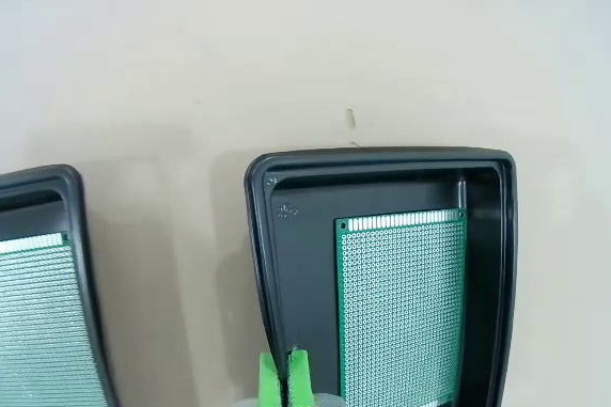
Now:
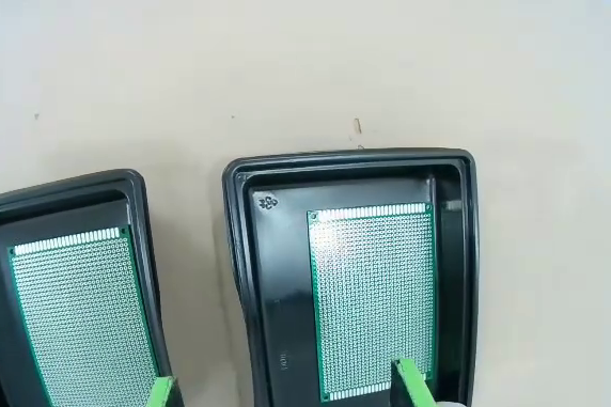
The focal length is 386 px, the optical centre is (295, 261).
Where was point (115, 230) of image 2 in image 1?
[57, 236]
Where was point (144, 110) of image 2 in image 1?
[94, 95]
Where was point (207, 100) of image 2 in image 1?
[167, 83]
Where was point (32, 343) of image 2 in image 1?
out of view
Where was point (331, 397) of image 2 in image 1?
out of view
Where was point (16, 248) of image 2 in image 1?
out of view
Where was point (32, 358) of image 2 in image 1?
out of view
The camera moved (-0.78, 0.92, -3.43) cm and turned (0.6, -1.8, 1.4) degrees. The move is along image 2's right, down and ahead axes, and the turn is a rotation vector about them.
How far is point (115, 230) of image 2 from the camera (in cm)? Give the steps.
Match in image 1: (57, 236)
Lens distortion: too large to triangulate
Depth by eye ≈ 19.3 cm
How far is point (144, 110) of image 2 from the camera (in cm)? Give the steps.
Match in image 1: (94, 95)
Lens distortion: too large to triangulate
Depth by eye ≈ 18.9 cm
